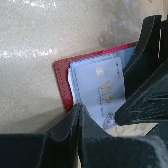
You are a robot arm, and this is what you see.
[INFO] measured fingertip distance to the silver-grey credit card seen at <102, 87> (centimeters): 3.3
